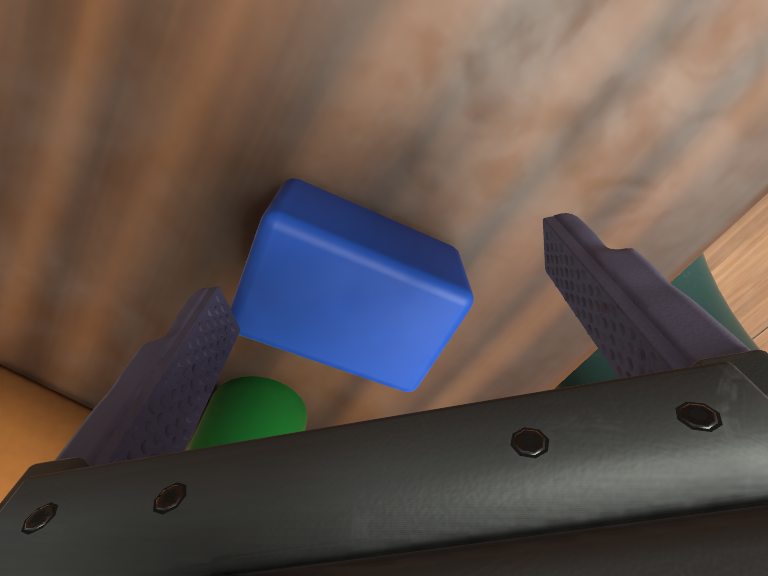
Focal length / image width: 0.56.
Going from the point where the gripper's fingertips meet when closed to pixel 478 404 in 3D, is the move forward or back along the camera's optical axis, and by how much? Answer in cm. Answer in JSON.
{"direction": "back", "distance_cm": 8.8}

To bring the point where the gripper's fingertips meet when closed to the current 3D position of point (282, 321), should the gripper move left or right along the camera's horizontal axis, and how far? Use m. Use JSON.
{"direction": "left", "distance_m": 0.040}

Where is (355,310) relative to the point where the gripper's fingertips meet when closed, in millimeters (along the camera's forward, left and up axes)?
(24, 10, -13)

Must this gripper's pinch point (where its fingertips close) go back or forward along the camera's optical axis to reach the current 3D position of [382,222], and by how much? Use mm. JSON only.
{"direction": "forward", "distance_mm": 43}

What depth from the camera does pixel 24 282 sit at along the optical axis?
0.227 m

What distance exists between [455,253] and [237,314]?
0.100 metres

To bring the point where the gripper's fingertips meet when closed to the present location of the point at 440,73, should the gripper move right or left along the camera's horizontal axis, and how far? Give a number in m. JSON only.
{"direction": "right", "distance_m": 0.024}

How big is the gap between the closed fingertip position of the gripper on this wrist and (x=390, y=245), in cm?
3.0

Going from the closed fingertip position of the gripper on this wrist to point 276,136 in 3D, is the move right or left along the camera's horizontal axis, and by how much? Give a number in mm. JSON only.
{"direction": "left", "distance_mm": 45}

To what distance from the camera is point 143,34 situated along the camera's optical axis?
171 mm

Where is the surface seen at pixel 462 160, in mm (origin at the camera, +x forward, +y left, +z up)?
(196, -35, 57)

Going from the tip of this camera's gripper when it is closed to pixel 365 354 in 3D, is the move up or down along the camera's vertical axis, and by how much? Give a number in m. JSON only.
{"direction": "down", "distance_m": 0.032}

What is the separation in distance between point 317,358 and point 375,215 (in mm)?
68

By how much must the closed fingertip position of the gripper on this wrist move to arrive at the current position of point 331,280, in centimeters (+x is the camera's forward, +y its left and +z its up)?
(1.7, 1.9, -0.1)

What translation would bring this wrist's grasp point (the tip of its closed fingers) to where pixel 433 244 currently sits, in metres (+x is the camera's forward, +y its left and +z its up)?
(0.049, -0.024, 0.016)

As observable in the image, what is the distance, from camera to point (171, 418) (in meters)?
0.114

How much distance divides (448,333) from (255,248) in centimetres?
8.4

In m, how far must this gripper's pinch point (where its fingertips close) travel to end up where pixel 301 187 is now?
0.063

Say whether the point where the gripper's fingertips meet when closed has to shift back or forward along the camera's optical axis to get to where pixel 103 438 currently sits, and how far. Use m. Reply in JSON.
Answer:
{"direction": "back", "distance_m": 0.057}

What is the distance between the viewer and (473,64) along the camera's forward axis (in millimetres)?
177
